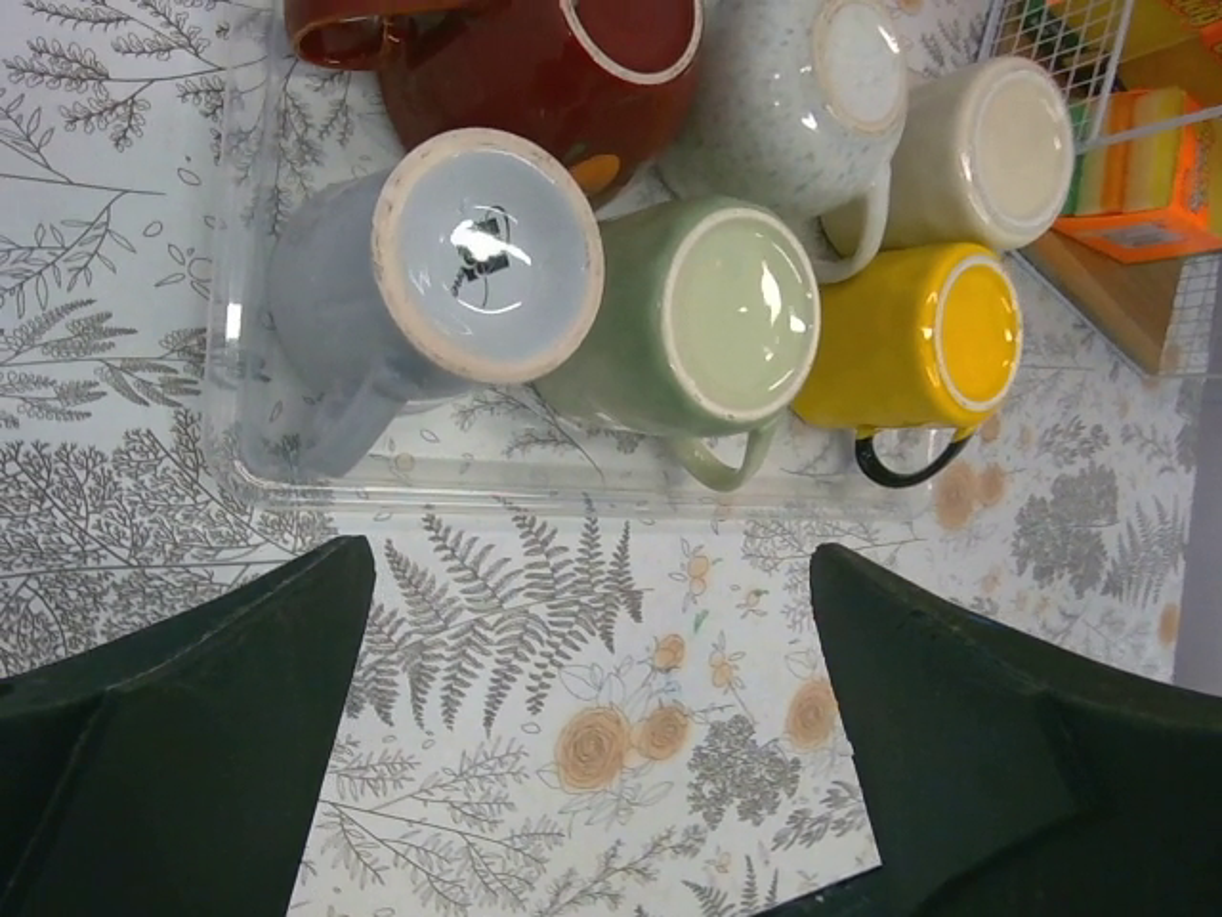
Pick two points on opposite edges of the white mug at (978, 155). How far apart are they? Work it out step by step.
Actual size: about 7.5 cm
Edges: (978, 63), (978, 243)
Apparent size = 243 - 63 = 180 px
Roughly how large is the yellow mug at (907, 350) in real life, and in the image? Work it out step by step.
Actual size: about 10.3 cm
Edges: (841, 427), (993, 253)
Apparent size = sqrt((993 - 841)^2 + (427 - 253)^2) = 231 px
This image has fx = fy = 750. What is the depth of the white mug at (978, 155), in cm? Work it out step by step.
Distance = focal length * actual size / apparent size = 750 * 7.5 / 180 = 31.2 cm
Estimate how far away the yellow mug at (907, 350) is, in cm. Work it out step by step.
Distance = focal length * actual size / apparent size = 750 * 10.3 / 231 = 33.4 cm
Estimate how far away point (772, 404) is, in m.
0.262
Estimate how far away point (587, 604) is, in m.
0.335
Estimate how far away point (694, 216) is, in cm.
24.1
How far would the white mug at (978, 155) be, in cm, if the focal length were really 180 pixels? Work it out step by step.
Distance = focal length * actual size / apparent size = 180 * 7.5 / 180 = 7.5 cm
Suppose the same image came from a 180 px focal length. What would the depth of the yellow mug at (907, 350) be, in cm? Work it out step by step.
Distance = focal length * actual size / apparent size = 180 * 10.3 / 231 = 8.0 cm
